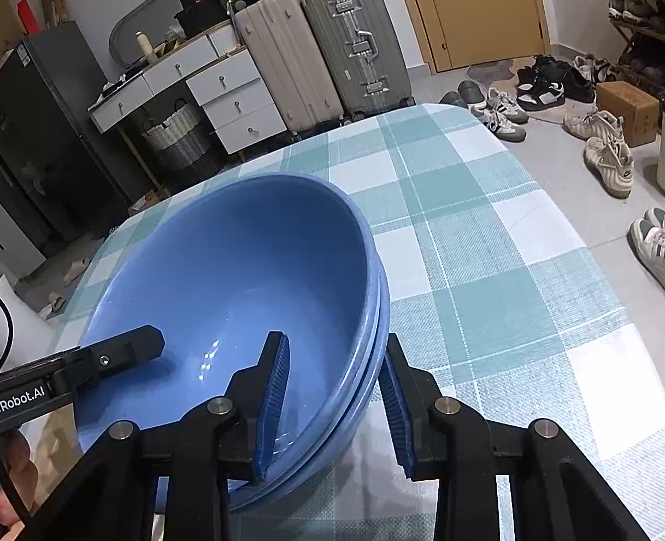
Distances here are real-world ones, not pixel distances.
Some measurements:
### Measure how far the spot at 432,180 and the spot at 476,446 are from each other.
Straight line: 13.4 inches.

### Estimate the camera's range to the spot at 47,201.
78.7 inches or so.

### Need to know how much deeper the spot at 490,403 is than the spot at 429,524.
It's 1.5 inches deeper.

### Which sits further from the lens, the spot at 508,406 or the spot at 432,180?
The farther one is the spot at 432,180.

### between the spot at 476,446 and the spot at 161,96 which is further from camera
The spot at 161,96 lies farther out.

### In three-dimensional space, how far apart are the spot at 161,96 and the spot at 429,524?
About 92.4 inches, straight-line.

